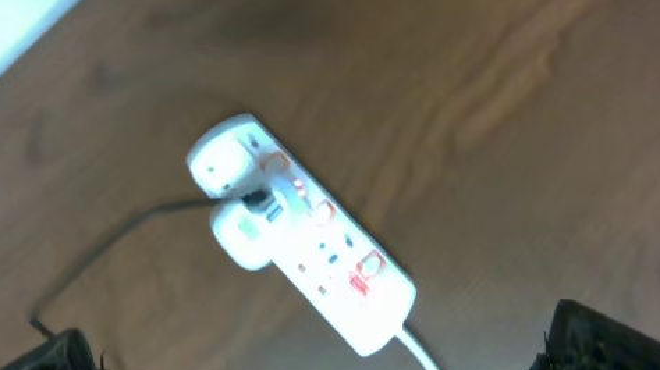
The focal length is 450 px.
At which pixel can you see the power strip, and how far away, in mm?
(302,234), 348 mm

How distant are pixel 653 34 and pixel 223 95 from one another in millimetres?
357

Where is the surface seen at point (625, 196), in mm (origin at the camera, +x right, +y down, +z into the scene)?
(229, 9, 360)

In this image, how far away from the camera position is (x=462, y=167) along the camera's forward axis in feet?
1.22

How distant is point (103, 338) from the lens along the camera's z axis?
0.37 m

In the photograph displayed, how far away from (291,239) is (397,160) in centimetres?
11.0

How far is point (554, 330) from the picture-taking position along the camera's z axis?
0.09 meters

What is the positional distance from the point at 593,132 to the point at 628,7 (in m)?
0.11

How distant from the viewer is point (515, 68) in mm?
381

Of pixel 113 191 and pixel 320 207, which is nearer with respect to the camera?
pixel 320 207

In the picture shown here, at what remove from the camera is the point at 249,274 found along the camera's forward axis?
1.220ft

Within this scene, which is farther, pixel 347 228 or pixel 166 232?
pixel 166 232

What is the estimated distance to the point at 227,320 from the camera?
368 mm

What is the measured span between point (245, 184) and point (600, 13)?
1.056ft

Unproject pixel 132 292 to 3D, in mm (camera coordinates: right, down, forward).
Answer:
(-169, 93, 377)

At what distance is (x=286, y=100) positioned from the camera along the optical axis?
1.281 feet

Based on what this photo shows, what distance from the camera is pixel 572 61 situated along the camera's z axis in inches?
14.90
